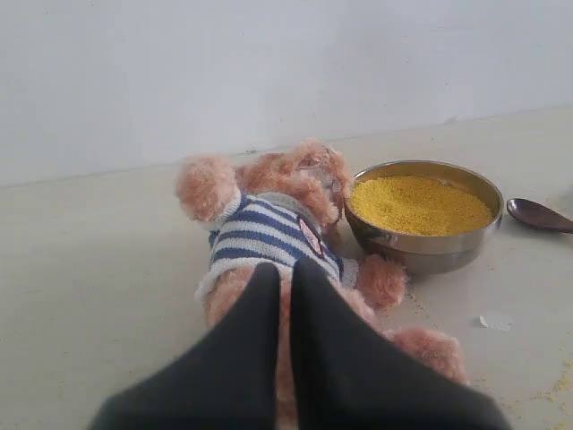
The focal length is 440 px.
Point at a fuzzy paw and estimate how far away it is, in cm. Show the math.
Location: (380, 282)
Edges: (358, 272), (403, 295)
Size in the image = sqrt((403 - 358)^2 + (295 - 272)^2) = 51 px
Actual size ≈ 4.1 cm
Depth = focal length * actual size / size in the image = 440 * 4.1 / 51 = 35.4 cm
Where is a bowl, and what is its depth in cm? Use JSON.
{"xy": [424, 254], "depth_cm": 36.2}
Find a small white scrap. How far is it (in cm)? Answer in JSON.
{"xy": [492, 320], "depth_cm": 36.4}
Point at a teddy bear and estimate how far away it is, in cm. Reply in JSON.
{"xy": [273, 210], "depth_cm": 33.7}
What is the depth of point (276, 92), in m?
0.66
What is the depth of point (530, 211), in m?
0.48
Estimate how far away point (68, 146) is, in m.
0.66
